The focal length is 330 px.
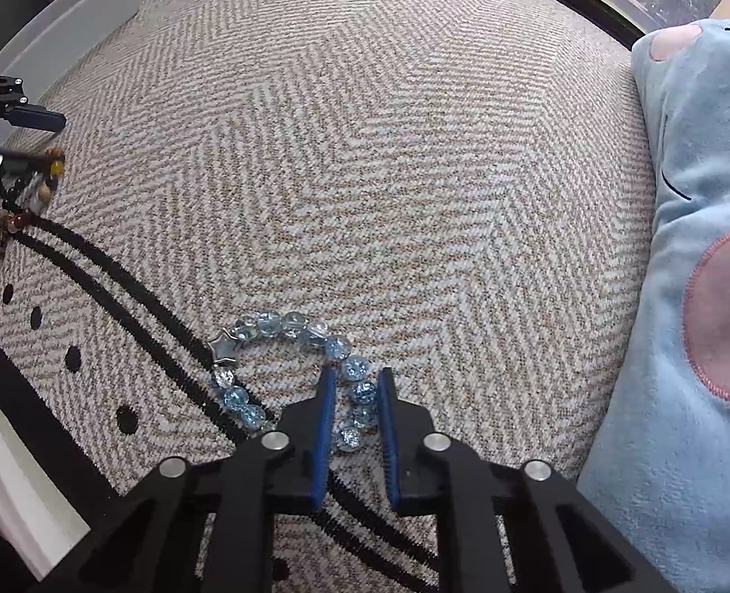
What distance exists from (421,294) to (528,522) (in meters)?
0.099

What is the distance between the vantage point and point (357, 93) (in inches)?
6.43

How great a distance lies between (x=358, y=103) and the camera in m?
0.161

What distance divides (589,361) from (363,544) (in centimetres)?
13.5

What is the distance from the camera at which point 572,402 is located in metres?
0.131

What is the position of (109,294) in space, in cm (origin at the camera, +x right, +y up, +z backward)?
(-12.7, 0.1, -12.9)

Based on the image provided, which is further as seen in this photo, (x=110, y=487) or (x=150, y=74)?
(x=150, y=74)

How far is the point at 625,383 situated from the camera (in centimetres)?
11.1

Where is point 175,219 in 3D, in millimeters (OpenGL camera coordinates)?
(-92, 38, -140)

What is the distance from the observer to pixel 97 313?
126mm

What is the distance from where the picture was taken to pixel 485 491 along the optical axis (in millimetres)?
60

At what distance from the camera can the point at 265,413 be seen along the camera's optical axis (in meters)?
0.123

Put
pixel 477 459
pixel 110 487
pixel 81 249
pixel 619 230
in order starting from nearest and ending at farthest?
pixel 477 459
pixel 110 487
pixel 81 249
pixel 619 230

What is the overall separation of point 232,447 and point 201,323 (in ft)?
0.178

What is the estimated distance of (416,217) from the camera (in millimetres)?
146

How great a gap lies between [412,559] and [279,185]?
0.595 ft

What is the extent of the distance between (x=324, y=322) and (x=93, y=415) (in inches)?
5.01

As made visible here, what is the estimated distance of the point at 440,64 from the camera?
6.90 inches

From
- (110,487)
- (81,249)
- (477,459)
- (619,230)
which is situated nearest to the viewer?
(477,459)

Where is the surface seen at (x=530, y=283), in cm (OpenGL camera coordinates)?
(7.8, 0.6, -14.2)

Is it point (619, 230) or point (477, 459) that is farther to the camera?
point (619, 230)

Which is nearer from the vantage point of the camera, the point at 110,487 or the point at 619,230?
the point at 110,487

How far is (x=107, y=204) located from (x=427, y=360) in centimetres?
18.7
